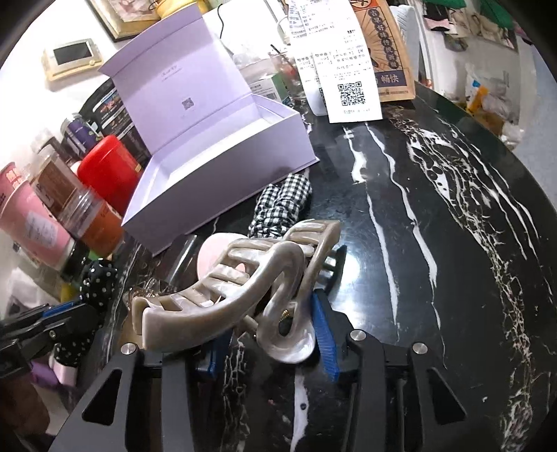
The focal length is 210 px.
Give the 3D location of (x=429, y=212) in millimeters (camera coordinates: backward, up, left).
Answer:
(-129, 19, -116)

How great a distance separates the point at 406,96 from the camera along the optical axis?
0.717 ft

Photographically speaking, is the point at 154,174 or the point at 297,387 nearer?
the point at 297,387

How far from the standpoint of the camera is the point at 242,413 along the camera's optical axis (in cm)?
9.9

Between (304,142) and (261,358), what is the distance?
19.1cm

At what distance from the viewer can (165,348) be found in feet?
0.194

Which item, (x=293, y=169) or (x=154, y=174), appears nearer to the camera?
(x=293, y=169)

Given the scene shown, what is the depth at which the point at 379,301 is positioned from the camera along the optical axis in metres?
0.112

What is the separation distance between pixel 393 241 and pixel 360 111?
191mm

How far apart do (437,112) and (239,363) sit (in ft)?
1.205

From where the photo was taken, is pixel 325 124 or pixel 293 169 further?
pixel 325 124

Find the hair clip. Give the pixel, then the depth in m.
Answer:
[240,289], 0.079 m

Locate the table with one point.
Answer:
[435, 243]

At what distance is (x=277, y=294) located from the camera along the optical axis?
3.96 inches

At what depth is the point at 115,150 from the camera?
26.3 cm

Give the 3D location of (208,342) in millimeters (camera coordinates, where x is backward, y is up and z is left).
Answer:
(-73, -41, 25)

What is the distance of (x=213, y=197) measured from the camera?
8.24 inches

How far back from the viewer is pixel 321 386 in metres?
0.096

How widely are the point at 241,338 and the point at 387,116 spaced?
301 mm
